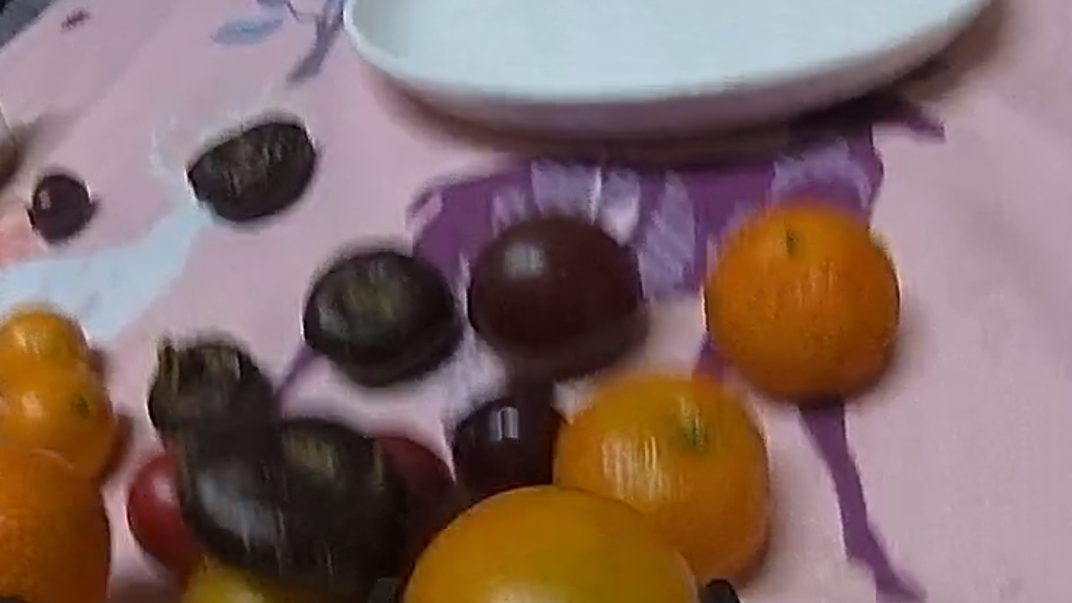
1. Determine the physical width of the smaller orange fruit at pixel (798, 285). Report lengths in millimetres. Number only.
43
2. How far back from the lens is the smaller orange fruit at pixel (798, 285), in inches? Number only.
7.1
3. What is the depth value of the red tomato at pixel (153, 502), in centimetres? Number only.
19.1
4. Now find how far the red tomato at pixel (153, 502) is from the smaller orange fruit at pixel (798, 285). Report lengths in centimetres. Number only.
15.2
